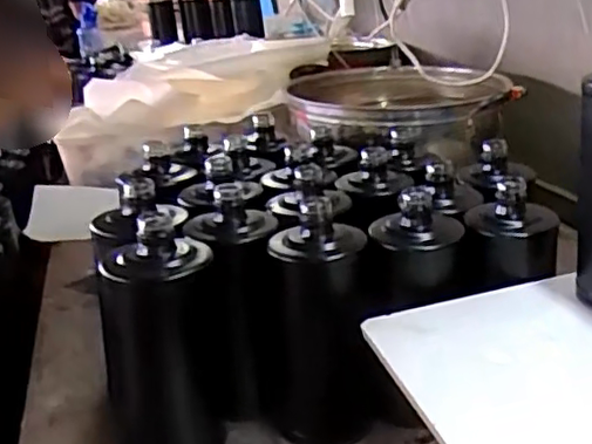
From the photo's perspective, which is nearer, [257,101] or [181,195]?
[181,195]

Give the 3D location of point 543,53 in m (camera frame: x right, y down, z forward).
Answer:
(0.393, -0.270, 1.062)

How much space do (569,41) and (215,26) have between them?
1.434 metres

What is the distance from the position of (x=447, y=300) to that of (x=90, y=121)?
2.415 feet

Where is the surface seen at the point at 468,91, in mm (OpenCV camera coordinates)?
(247, -188, 977)

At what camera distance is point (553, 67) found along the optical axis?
3.535 ft

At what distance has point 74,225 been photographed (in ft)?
3.556

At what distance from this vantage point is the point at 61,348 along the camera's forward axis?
29.74 inches

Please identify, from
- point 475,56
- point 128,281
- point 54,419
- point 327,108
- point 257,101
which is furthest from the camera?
point 475,56

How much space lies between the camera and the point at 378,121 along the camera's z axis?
0.856 meters

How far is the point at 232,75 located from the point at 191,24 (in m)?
1.446

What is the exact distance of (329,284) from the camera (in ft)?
1.797

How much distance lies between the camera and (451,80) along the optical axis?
3.379ft

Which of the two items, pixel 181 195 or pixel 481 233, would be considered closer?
pixel 481 233

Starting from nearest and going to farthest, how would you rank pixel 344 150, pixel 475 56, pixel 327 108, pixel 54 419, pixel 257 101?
pixel 54 419
pixel 344 150
pixel 327 108
pixel 257 101
pixel 475 56

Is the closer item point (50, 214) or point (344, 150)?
point (344, 150)

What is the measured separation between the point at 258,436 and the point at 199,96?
2.028ft

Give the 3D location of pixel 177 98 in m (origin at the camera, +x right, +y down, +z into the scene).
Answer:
(-0.174, -0.186, 1.085)

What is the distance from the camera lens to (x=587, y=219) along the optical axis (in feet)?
1.660

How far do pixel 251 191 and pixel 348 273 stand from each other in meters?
0.192

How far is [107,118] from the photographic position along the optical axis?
1.097m

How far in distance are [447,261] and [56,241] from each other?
0.671 metres

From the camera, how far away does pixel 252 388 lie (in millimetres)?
625
